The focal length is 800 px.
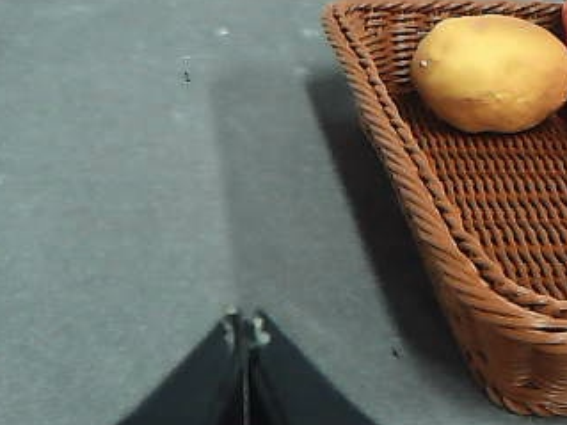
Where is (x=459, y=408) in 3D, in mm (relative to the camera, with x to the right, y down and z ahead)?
(62, 69, 293)

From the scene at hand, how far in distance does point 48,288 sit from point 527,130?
0.887 ft

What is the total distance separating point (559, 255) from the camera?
35.5cm

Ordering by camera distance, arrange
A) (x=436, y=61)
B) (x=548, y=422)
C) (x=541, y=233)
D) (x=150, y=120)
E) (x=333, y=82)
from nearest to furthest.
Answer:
1. (x=548, y=422)
2. (x=541, y=233)
3. (x=436, y=61)
4. (x=150, y=120)
5. (x=333, y=82)

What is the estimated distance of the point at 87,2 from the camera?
596 millimetres

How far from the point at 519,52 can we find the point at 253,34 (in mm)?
217

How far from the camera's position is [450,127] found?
445mm

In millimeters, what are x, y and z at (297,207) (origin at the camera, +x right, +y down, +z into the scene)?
(7, -3, 388)

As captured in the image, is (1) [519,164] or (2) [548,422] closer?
(2) [548,422]

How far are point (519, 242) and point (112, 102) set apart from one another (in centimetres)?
23.8

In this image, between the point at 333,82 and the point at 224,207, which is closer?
the point at 224,207

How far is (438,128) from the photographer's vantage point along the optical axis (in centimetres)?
44.1

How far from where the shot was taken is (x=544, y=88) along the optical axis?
0.417m

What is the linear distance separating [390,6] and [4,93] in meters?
0.229

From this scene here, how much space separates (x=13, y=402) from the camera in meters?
0.273

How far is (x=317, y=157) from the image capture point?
42.9cm

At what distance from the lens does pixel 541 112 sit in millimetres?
426

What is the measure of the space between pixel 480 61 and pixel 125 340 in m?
0.224

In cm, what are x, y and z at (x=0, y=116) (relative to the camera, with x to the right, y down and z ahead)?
(-15.4, -5.2, 43.3)

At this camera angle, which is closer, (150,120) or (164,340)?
(164,340)

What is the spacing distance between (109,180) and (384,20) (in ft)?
0.621

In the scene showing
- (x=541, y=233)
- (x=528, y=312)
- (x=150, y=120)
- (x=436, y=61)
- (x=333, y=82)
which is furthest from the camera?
(x=333, y=82)

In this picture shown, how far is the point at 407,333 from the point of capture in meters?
0.322
